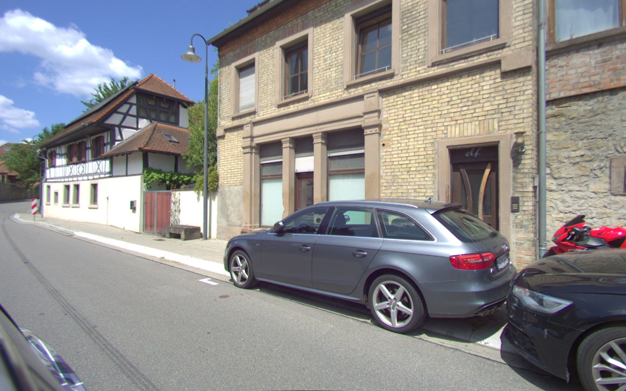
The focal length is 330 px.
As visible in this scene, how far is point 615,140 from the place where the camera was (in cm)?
517

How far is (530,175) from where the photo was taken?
5.50m

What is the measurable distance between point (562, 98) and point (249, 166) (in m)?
7.99

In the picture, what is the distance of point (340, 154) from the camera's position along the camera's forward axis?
851 centimetres

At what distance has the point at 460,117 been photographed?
6.26m

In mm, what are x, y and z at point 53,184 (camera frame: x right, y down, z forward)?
(-18706, -732, 23895)

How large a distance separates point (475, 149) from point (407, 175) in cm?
139

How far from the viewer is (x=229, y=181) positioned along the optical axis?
11283 millimetres

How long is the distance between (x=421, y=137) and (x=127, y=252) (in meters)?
8.83

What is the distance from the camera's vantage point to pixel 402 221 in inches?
155

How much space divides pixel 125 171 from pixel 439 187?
1579cm

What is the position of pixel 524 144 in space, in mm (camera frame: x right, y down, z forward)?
(3705, -823, 5560)

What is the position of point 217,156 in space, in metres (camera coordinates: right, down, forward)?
(-3.82, -1.55, 13.67)

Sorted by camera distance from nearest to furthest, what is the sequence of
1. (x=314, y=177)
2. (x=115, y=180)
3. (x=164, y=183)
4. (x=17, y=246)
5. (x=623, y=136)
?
(x=623, y=136), (x=314, y=177), (x=17, y=246), (x=164, y=183), (x=115, y=180)

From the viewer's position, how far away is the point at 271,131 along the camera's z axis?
9.96m

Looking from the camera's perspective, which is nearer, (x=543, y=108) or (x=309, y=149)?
(x=543, y=108)

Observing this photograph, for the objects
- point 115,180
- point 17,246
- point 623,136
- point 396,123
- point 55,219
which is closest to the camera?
point 623,136

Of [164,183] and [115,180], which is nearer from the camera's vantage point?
[164,183]

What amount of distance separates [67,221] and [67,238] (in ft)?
29.4

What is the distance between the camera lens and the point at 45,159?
26427mm

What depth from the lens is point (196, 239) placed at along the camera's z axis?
470 inches

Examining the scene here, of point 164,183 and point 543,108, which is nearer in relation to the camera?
point 543,108

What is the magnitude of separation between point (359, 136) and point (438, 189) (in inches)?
96.5
